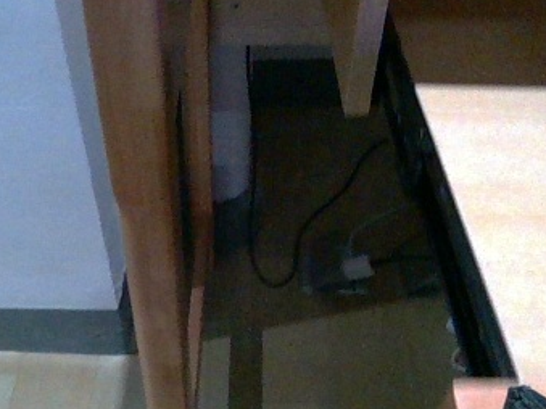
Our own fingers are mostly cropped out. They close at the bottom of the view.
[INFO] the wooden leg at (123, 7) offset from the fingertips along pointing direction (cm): 25
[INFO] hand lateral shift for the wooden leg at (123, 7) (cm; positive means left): 4
